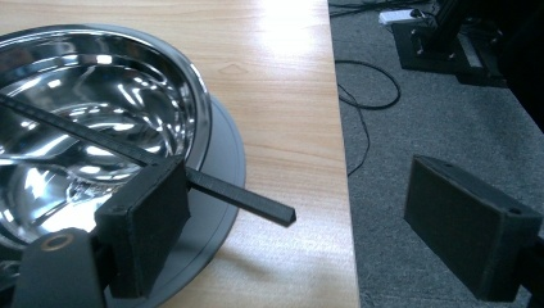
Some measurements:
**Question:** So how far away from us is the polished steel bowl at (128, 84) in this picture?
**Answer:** I'd estimate 15.8 centimetres.

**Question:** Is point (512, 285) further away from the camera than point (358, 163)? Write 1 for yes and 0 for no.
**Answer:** 0

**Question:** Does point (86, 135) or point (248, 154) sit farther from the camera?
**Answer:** Point (248, 154) lies farther out.

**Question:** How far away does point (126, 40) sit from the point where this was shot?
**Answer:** Around 14.7 centimetres.

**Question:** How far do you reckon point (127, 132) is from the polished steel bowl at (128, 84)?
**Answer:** 2.8 centimetres

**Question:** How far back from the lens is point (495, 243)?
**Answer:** Approximately 6.3 centimetres.

